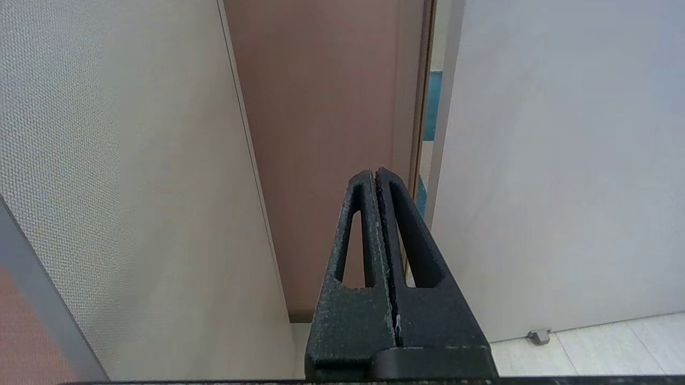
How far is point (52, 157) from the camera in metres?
0.182

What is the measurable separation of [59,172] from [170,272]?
5.54 inches

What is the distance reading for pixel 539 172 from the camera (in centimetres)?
56.1

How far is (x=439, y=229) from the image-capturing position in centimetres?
62.2

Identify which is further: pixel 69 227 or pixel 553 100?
pixel 553 100

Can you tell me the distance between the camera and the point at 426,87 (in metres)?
0.587

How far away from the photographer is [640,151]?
55.0cm

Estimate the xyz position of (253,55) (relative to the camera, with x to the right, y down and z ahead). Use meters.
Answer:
(-0.153, -0.236, 0.585)

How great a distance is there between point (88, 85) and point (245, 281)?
0.373 m

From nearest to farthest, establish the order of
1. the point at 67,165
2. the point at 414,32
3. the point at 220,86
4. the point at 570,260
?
the point at 67,165
the point at 220,86
the point at 414,32
the point at 570,260

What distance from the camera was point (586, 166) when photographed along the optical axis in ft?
1.835

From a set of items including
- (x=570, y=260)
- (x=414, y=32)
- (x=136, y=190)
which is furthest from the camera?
(x=570, y=260)

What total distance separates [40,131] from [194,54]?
0.228 meters

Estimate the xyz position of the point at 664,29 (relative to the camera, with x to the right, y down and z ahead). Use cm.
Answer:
(41.0, -21.2, 44.5)

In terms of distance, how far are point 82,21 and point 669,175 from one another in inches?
31.64

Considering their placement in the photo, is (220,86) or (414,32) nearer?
(220,86)

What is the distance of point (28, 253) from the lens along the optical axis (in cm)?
16.8

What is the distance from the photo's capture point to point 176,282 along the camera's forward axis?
31.3cm

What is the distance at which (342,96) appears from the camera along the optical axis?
637mm

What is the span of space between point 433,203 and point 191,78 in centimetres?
41.3

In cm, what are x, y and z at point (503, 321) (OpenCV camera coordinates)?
(36.8, 29.1, 80.0)

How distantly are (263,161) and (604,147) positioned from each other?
594mm

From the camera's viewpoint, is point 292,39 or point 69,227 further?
point 292,39
